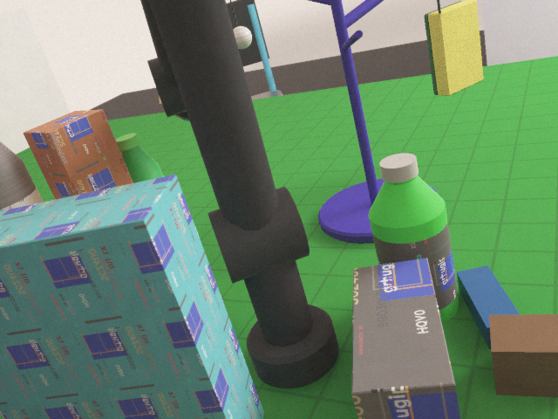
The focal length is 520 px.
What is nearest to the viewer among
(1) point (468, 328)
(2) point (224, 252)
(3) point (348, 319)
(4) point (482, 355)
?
(2) point (224, 252)

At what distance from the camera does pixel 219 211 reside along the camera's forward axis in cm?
40.3

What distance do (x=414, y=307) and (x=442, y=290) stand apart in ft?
0.28

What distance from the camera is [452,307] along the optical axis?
46.6 centimetres

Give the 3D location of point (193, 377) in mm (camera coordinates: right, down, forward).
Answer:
(-53, 105, 329)

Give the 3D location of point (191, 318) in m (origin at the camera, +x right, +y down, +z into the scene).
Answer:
(-0.053, 0.066, 0.318)

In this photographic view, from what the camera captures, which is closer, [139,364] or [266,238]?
[139,364]

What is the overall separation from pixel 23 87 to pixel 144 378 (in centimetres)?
156.6

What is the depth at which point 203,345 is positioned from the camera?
32.8 centimetres

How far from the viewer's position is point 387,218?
0.43 metres

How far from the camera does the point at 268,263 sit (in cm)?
39.8

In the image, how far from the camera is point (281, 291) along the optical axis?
415mm

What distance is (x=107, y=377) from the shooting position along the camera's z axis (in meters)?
0.34

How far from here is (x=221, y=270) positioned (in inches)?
25.58

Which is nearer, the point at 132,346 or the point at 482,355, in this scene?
the point at 132,346

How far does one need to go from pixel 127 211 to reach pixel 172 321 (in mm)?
70

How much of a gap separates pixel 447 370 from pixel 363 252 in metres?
0.29
